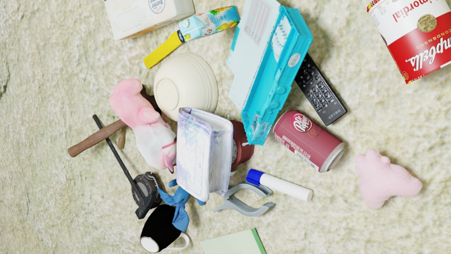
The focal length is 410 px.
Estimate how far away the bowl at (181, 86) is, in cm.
85.6
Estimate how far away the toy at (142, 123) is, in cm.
87.7
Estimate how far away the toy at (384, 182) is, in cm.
64.7
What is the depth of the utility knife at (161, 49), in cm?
89.8
